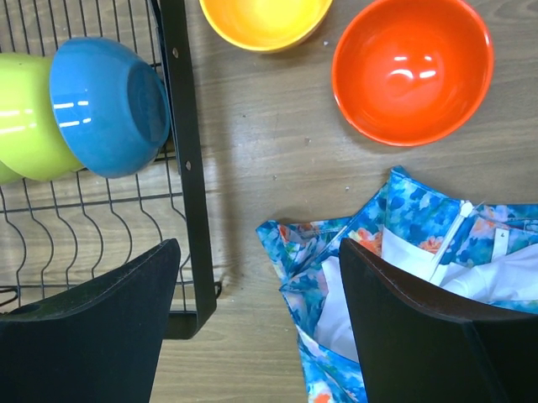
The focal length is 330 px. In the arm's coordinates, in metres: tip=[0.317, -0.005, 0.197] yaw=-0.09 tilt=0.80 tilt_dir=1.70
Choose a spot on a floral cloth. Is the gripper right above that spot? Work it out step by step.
Floral cloth: at (417, 213)
Spot straight below the gripper: (305, 205)
Offset right in the picture ≈ 0.094 m
Offset up in the picture ≈ -0.001 m
Picture right, in the arm's axes = (cos(yaw), sin(yaw)) = (cos(-0.09), sin(-0.09)) = (0.996, -0.090)
Picture up, in the arm's axes = (-sin(yaw), cos(yaw)) = (0.090, 0.996)
Move = offset right × picture right + offset up × picture up = 0.094 × (0.996, -0.090) + (-0.001) × (0.090, 0.996) = (0.094, -0.009) m
New position = tip + move = (0.317, -0.005) + (0.094, -0.009) = (0.411, -0.014) m
Length of the move = √(0.094² + (-0.009)²) = 0.094 m
Lined up (within 0.02 m)? 0.094 ≥ 0.02, so no
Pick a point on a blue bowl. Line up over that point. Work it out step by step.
Blue bowl: at (107, 92)
Spot straight below the gripper: (305, 205)
Offset right in the picture ≈ -0.129 m
Offset up in the picture ≈ 0.093 m
Picture right, in the arm's axes = (cos(yaw), sin(yaw)) = (cos(-0.09), sin(-0.09)) = (0.996, -0.090)
Picture up, in the arm's axes = (-sin(yaw), cos(yaw)) = (0.090, 0.996)
Move = offset right × picture right + offset up × picture up = -0.129 × (0.996, -0.090) + 0.093 × (0.090, 0.996) = (-0.120, 0.104) m
New position = tip + move = (0.317, -0.005) + (-0.120, 0.104) = (0.197, 0.099) m
Length of the move = √((-0.120)² + 0.104²) = 0.159 m
Lined up to begin with (within 0.02 m)? 0.159 ≥ 0.02, so no
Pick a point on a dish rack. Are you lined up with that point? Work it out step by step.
Dish rack: at (73, 227)
Spot straight below the gripper: (305, 205)
Offset right in the picture ≈ -0.270 m
Offset up in the picture ≈ -0.027 m
Picture right, in the arm's axes = (cos(yaw), sin(yaw)) = (cos(-0.09), sin(-0.09)) = (0.996, -0.090)
Picture up, in the arm's axes = (-sin(yaw), cos(yaw)) = (0.090, 0.996)
Move = offset right × picture right + offset up × picture up = -0.270 × (0.996, -0.090) + (-0.027) × (0.090, 0.996) = (-0.271, -0.003) m
New position = tip + move = (0.317, -0.005) + (-0.271, -0.003) = (0.046, -0.008) m
Length of the move = √((-0.271)² + (-0.003)²) = 0.271 m
Lined up (within 0.02 m)? 0.271 ≥ 0.02, so no
